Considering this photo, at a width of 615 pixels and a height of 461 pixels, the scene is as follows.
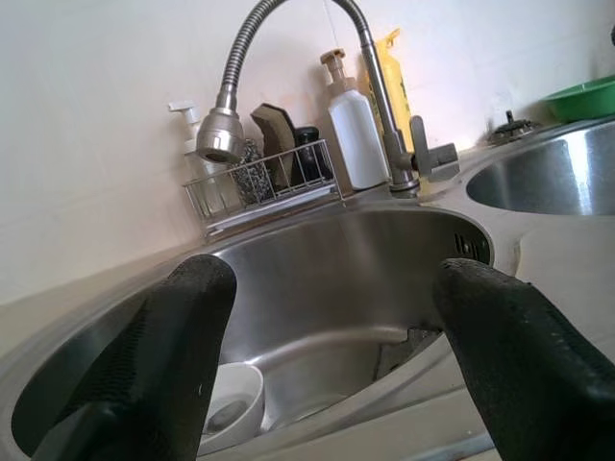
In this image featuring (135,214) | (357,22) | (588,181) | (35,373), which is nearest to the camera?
(35,373)

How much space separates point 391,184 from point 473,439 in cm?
40.5

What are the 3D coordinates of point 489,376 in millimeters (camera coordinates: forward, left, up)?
(76, -35, -28)

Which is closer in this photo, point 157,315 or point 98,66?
point 157,315

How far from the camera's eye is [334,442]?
0.435 ft

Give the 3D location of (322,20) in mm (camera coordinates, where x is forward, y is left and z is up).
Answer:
(543, -17, 299)

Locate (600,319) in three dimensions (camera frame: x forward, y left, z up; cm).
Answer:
(14.9, -11.2, -3.3)

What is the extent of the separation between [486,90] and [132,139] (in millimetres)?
529

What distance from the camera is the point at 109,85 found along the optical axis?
0.532 meters

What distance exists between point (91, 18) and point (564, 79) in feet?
2.273

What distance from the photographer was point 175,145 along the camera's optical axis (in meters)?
0.555

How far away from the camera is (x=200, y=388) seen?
0.256 feet

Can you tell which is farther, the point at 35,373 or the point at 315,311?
the point at 315,311

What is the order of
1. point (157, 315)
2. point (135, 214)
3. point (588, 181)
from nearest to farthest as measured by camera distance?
point (157, 315)
point (588, 181)
point (135, 214)

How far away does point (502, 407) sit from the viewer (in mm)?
72

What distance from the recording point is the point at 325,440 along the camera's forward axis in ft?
0.439

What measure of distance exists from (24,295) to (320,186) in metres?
0.466

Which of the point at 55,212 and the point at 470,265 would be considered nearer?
the point at 470,265

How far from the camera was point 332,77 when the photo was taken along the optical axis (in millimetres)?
532

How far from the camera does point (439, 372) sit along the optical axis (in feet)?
0.493

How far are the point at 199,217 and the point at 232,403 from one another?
25.1cm

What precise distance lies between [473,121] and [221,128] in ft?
1.420

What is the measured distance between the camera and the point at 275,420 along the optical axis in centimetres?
41.4
